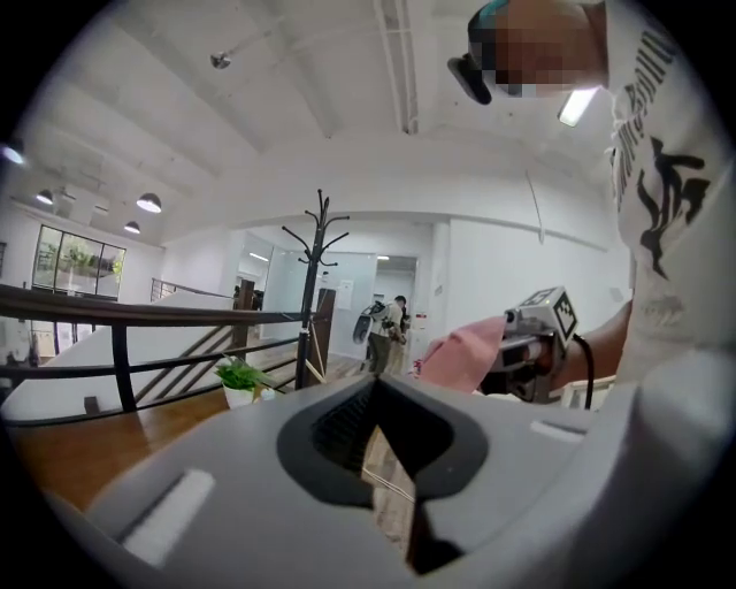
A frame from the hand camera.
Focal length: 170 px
Prompt: What's the length of the vector from the spot at (388, 264) to the spot at (505, 254)?
A: 4.13 meters
B: 1.74 meters
C: 6.37 meters
D: 2.68 meters
Response: D

Prompt: Could you estimate how far the spot at (388, 264) is from the camera?
A: 6.86 meters
B: 11.88 meters
C: 3.97 meters
Response: C

Prompt: Does the camera see the spot at (518, 367) at a greater distance than the spot at (396, 206)?
A: Yes
B: No
Response: B

Prompt: Given the spot at (505, 254) and the spot at (475, 388), return the one closer to the camera.
A: the spot at (505, 254)
B: the spot at (475, 388)
Response: B

Prompt: If I'm looking through this camera, how far away is the spot at (365, 268)?
A: 6.35 meters
B: 3.88 meters
C: 10.37 meters
D: 2.38 meters
Response: B

Prompt: From where this photo was taken, how far away is the spot at (485, 228)?
A: 0.44 meters
B: 0.83 meters
C: 1.55 meters
D: 0.23 meters
Response: C

Prompt: How long would a straight line from the spot at (396, 206) to the spot at (365, 268) be?
A: 2.20 meters
B: 1.30 meters
C: 0.77 meters
D: 0.46 meters
Response: A

Prompt: Distance of the spot at (475, 388) relative to the spot at (518, 367)?
A: 0.04 meters
B: 0.32 meters
C: 0.15 meters
D: 0.07 meters
Response: D

